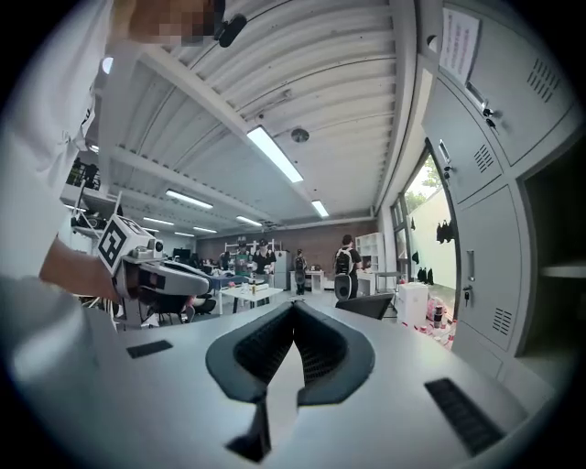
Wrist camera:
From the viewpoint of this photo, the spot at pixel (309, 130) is 1.62 meters away.
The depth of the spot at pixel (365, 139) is 1.69 meters.
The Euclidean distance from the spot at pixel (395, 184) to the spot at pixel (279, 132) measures 2.35 meters.
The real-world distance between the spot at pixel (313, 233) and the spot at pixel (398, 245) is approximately 2.65 meters.
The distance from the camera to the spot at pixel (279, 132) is 1.65 meters.
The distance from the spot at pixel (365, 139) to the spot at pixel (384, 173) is 1.03 meters.
